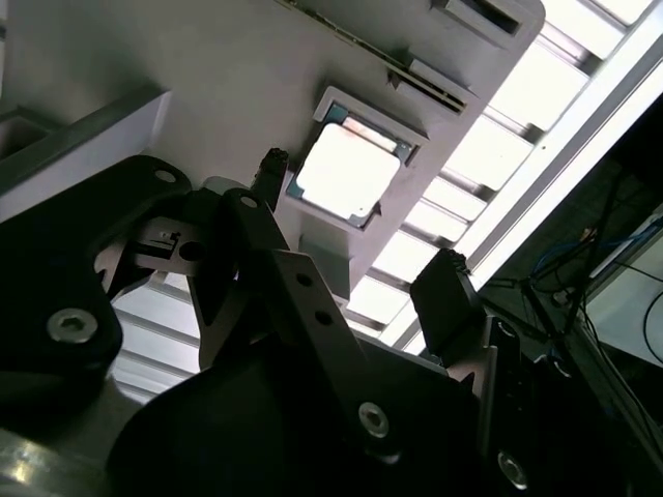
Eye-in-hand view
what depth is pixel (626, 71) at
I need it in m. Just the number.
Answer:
0.199
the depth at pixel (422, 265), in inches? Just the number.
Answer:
10.5
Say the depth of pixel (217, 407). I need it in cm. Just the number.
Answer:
6.2
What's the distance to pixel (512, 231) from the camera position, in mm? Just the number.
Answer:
250
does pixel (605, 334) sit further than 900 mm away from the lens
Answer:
Yes.
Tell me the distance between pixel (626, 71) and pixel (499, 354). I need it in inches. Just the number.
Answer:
7.2
